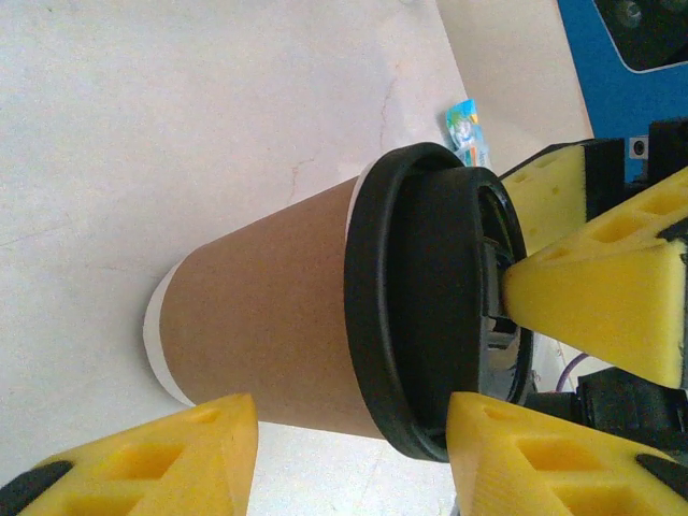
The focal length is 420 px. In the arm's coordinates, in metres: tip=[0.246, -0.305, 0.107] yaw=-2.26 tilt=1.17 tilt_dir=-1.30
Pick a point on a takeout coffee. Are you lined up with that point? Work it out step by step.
Takeout coffee: at (269, 323)
Spot straight below the gripper: (351, 414)
Offset right in the image: about -0.009 m
Offset up in the image: about 0.022 m
Image right, in the arm's axes = (cos(yaw), sin(yaw)) = (cos(-2.26), sin(-2.26)) = (-0.636, -0.772)
Image up, in the arm's axes = (-sin(yaw), cos(yaw)) = (0.772, -0.636)
Move = offset right * image right + offset up * image up = -0.009 * (-0.636, -0.772) + 0.022 * (0.772, -0.636) = (0.023, -0.007) m
New position = tip + move = (0.246, -0.305) + (0.023, -0.007) = (0.269, -0.312) m
Distance to move = sqrt(0.023^2 + (-0.007)^2) = 0.024 m
Lined up (within 0.02 m)? 0.024 >= 0.02, so no
